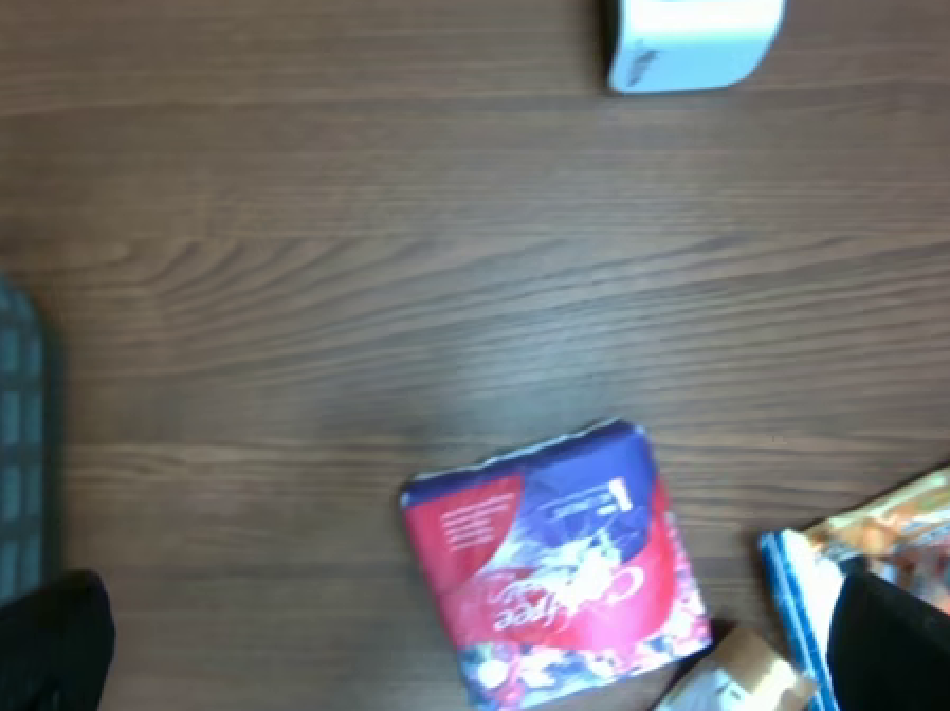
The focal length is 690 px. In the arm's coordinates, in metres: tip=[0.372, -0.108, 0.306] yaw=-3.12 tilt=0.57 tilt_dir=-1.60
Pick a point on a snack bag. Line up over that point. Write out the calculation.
Snack bag: at (544, 532)
Where the gripper would land: (441, 490)
Gap right in the image ≈ 0.053 m
Gap up in the image ≈ -0.020 m
Image right, in the arm's axes = (cos(yaw), sin(yaw)) = (cos(-3.12), sin(-3.12)) = (-1.000, -0.022)
Image up, in the arm's axes = (-sin(yaw), cos(yaw)) = (0.022, -1.000)
Move = gap right · image right + gap up · image up = 0.053 · (-1.000, -0.022) + (-0.020) · (0.022, -1.000) = (-0.053, 0.019) m
Target = tip + move = (0.372, -0.108) + (-0.053, 0.019) = (0.319, -0.089) m
Length of the move = √((-0.053)² + 0.019²) = 0.056 m
Lined up before the move (within 0.02 m)? 0.056 ≥ 0.02, so no
